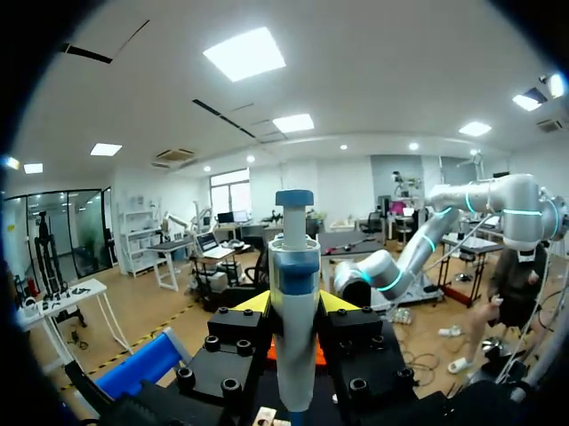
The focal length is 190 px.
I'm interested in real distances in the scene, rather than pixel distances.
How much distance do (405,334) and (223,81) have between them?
3157 millimetres

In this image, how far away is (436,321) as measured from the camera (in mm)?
1351

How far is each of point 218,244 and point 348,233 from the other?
184.1 cm

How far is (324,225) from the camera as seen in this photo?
521.3 centimetres

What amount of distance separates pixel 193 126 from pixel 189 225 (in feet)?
5.132

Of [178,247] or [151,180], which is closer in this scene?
[178,247]

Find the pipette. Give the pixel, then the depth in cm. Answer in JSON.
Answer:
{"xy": [295, 265], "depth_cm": 8.1}

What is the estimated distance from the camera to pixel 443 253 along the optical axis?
196.7 cm

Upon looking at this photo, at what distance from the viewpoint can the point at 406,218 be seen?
3.959 metres

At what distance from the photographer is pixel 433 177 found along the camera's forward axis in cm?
451.0

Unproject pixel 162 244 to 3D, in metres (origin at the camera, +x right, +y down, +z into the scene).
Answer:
(-2.423, 0.405, 2.839)

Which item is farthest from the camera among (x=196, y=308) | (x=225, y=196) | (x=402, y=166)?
(x=225, y=196)

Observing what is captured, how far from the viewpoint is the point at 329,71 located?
4.935 ft

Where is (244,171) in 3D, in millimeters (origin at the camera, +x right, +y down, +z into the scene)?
(-1539, -1586, 5611)

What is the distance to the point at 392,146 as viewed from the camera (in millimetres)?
3971

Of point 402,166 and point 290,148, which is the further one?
point 402,166

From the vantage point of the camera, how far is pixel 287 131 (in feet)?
10.838

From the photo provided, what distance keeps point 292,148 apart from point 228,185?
2.651 meters
